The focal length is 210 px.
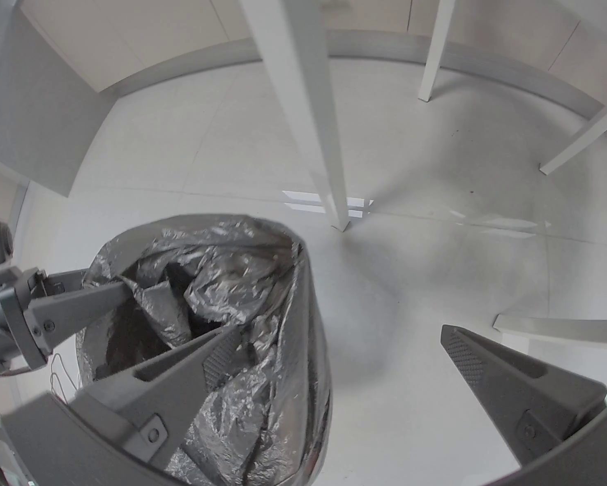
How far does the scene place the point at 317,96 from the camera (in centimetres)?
10.3

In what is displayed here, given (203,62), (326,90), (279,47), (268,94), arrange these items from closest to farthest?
(279,47) → (326,90) → (268,94) → (203,62)

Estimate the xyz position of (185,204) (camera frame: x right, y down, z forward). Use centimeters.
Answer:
(-27.0, -8.1, 45.4)

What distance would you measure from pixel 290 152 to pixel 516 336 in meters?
0.566

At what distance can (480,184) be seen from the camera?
31.0 centimetres

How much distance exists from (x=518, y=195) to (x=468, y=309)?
0.253 meters

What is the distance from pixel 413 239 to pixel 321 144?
0.868ft

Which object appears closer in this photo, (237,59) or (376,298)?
(376,298)

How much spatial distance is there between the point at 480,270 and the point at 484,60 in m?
0.531

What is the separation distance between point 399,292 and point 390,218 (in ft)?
0.414

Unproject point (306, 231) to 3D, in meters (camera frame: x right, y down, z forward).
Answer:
(0.005, -0.021, 0.376)

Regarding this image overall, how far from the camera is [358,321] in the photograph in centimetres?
32.7

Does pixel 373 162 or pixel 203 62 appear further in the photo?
pixel 203 62

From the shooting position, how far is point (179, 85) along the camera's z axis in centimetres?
59.8

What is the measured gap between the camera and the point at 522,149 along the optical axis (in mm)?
292

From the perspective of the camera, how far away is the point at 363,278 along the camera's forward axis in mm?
337

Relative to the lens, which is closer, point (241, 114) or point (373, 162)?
point (373, 162)

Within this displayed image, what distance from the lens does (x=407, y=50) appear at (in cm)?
37.3

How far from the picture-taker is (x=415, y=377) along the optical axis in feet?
0.937

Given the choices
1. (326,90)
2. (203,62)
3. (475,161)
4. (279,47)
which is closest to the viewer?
(279,47)

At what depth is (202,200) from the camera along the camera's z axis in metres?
0.445

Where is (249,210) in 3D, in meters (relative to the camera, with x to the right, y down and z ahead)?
(-0.105, -0.061, 0.410)

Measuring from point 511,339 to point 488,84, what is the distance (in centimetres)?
62.0
